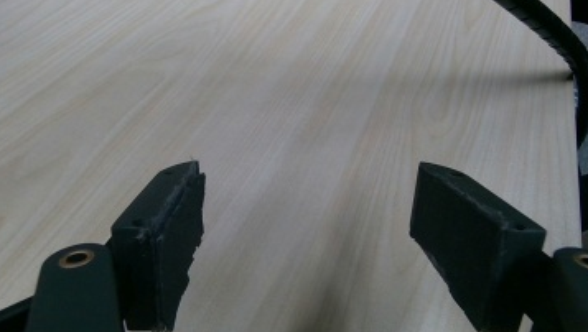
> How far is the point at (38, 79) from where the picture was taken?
21cm
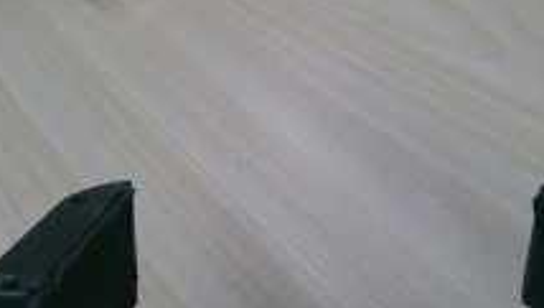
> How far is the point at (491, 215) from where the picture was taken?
15cm
